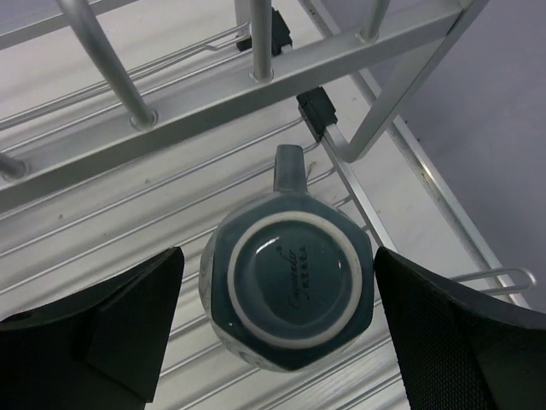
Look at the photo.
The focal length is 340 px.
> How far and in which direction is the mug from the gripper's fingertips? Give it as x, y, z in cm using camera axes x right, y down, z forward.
(0.4, 0.2, -3.0)
